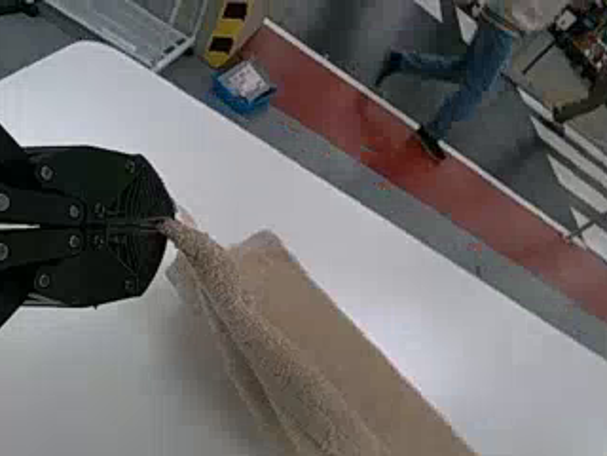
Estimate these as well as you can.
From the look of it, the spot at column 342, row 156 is 2.24 m from the camera.
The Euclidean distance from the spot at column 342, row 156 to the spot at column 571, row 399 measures 1.80 m.
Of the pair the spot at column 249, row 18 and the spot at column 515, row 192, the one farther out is the spot at column 515, row 192.
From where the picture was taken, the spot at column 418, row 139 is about 2.91 m away.
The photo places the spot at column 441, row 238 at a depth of 2.26 m.
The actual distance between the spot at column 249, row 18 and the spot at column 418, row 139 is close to 1.42 m.
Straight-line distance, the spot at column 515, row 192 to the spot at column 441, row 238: 1.43 m.
